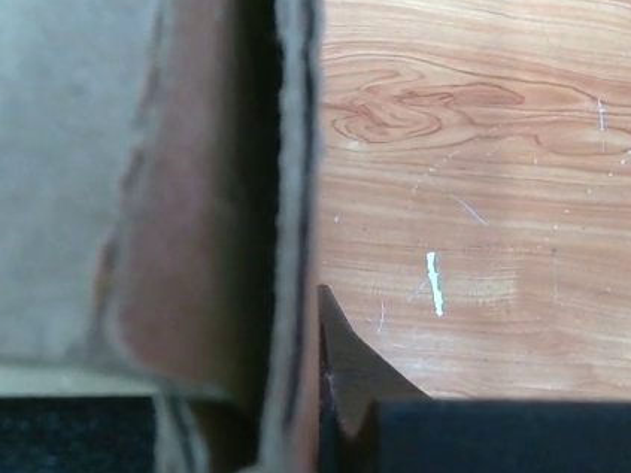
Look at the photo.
(1) How far away from the viewer does the spot at (x=542, y=427) sit? Give it in centimetres.
Solution: 3.3 cm
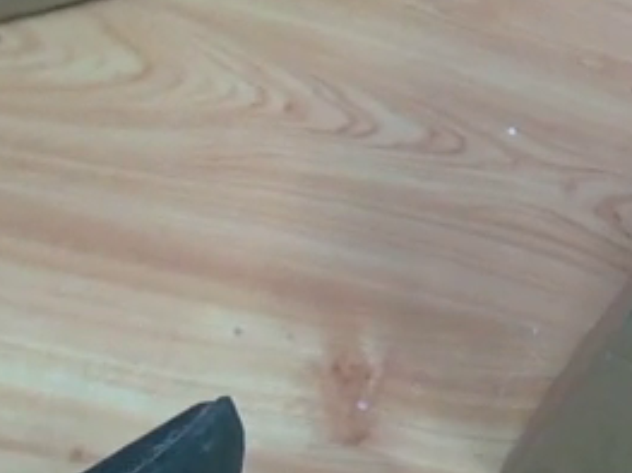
(2) How far away from the viewer does the spot at (x=613, y=399) sit? Give it in centimetres.
Solution: 19.3 cm
